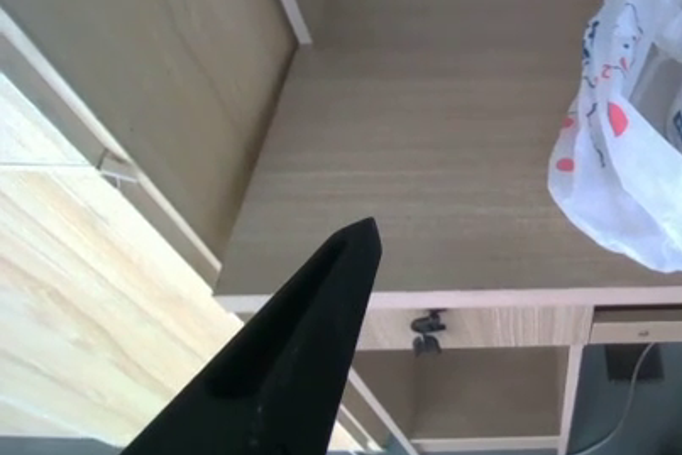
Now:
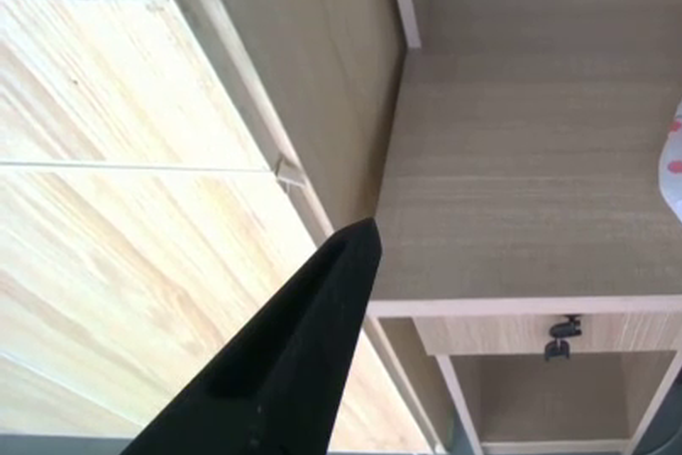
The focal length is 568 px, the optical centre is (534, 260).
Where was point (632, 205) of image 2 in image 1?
[518, 201]
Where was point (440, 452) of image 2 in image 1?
[375, 449]
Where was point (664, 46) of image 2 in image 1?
[576, 38]
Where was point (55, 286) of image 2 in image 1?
out of view
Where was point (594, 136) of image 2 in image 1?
[491, 129]
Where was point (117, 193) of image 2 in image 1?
out of view
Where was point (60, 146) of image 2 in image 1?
out of view
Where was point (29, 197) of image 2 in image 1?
out of view
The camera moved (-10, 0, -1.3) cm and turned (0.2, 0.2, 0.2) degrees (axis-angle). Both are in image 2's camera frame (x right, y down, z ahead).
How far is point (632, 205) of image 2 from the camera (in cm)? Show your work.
Match in image 1: (518, 201)
Lens distortion: small
Corrected for the turn = (518, 201) rotated by (-0.2, -0.2, -0.2) degrees = (516, 203)
Parallax in x = 516 - 632 = -116 px
Pixels from centre = 516 - 534 = -18 px
Depth = (focal length * move right - pixels from centre * move ahead) / parallax = (568 * (-10) - (-18) * (-1.3)) / (-116) = (-5680 - 23.4) / (-116) = -5703.4 / (-116) = 49.2 cm
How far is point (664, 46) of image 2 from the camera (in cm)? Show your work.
Match in image 1: (576, 38)
Lens distortion: small
Corrected for the turn = (576, 38) rotated by (-0.2, -0.2, -0.2) degrees = (573, 40)
Parallax in x = 573 - 664 = -91 px
Pixels from centre = 573 - 534 = 39 px
Depth = (focal length * move right - pixels from centre * move ahead) / parallax = (568 * (-10) - 39 * (-1.3)) / (-91) = (-5680 - (-50.7)) / (-91) = -5629.3 / (-91) = 61.9 cm
